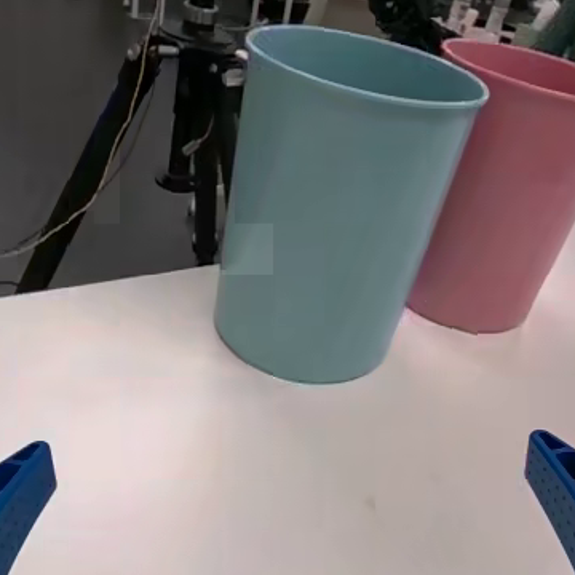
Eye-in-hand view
Before I do anything, I need to know how wide the light blue bin is.
A) 11.1 inches
B) 5.6 inches
Answer:
B
how long is the light blue bin actually, not in the image
A) 7.2 inches
B) 10.5 inches
Answer:
B
